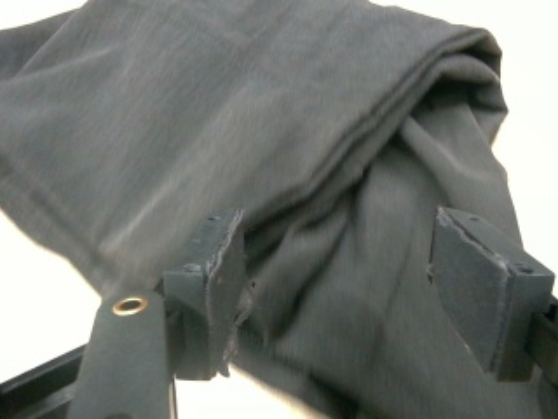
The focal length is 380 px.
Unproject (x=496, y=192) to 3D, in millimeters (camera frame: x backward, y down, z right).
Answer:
(-167, -8, 100)

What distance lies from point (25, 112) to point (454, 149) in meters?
0.226

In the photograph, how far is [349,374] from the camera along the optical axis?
125mm

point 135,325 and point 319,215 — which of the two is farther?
point 319,215

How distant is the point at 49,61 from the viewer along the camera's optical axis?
22.6 centimetres

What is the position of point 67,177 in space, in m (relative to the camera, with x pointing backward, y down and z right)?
(-0.193, -0.016, -0.104)

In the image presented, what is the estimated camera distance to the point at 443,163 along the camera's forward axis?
170 millimetres

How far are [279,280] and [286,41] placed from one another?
5.00 inches

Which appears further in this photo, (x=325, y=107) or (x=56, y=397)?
(x=325, y=107)

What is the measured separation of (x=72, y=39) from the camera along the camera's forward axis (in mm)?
226

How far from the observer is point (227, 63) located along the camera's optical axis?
0.658ft

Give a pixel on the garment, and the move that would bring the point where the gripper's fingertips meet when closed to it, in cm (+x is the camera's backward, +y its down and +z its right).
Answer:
[197,112], offset (-8.2, -5.5, -5.7)

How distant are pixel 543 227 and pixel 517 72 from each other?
0.111m

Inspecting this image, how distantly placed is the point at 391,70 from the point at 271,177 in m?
0.078

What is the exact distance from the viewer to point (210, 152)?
0.585 ft

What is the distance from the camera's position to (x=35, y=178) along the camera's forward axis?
0.193m

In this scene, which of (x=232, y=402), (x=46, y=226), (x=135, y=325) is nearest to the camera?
(x=135, y=325)

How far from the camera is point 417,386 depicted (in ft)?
0.396
